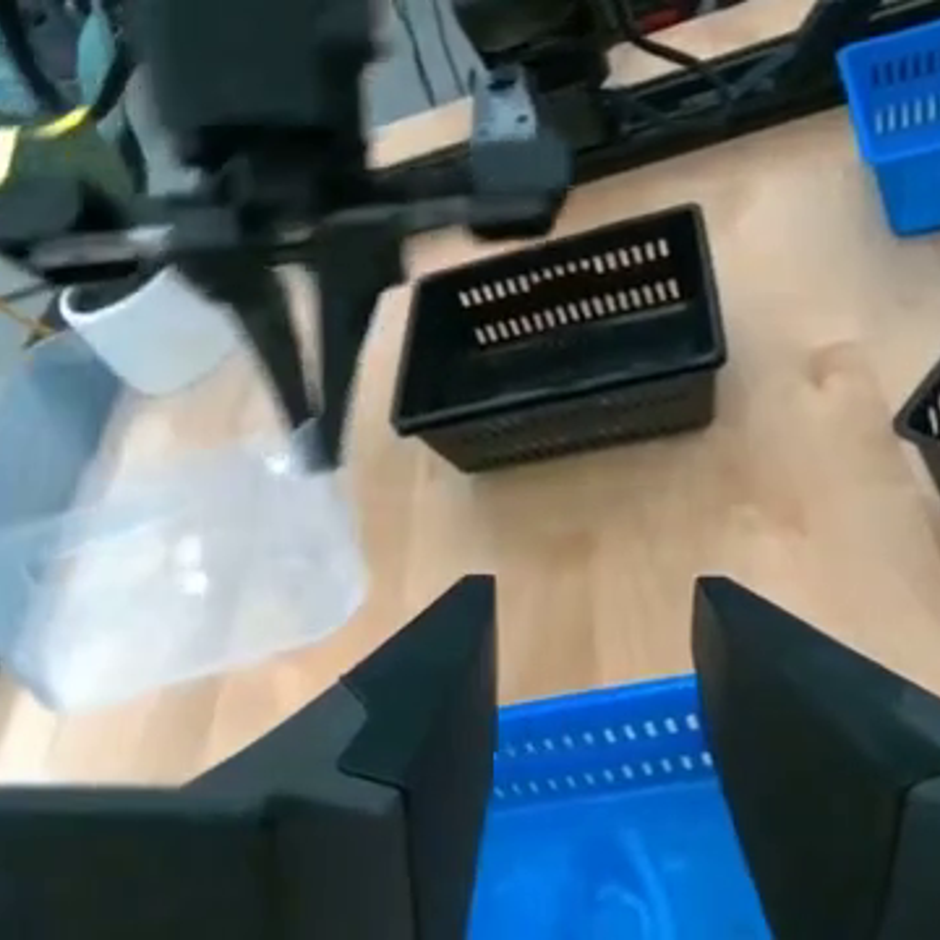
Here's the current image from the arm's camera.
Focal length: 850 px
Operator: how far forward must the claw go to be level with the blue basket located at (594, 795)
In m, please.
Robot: 0.157
